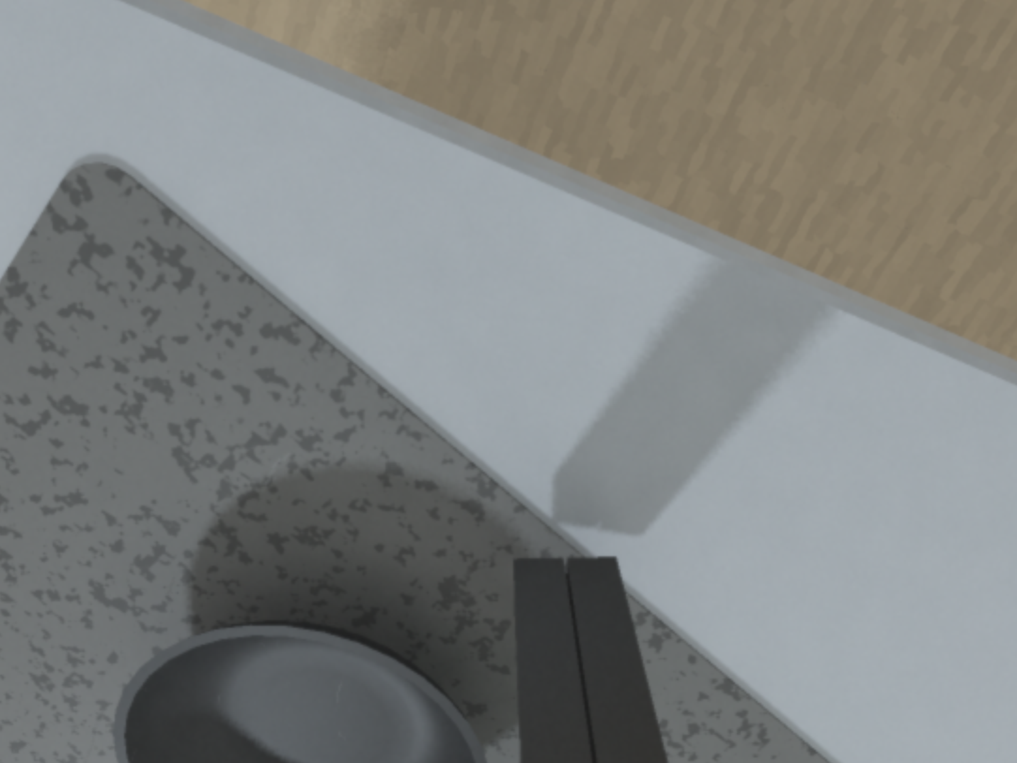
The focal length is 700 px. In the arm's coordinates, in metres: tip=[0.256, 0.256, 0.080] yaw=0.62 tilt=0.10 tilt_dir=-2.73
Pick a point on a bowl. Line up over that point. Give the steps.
Bowl: pixel (294, 735)
Going straight down, the gripper lands at: (564, 556)
Error right in the picture ≈ -0.075 m
Error up in the picture ≈ -0.062 m
Picture right, in the arm's axes = (cos(yaw), sin(yaw)) = (cos(0.62), sin(0.62)) = (0.814, 0.581)
Picture up, in the arm's axes = (-sin(yaw), cos(yaw)) = (-0.581, 0.814)
Move = error right × picture right + error up × picture up = -0.075 × (0.814, 0.581) + (-0.062) × (-0.581, 0.814) = (-0.025, -0.094) m
New position = tip + move = (0.256, 0.256) + (-0.025, -0.094) = (0.231, 0.162) m
Distance to move = √((-0.025)² + (-0.094)²) = 0.097 m
Already lined up (within 0.02 m)? 0.097 ≥ 0.02, so no
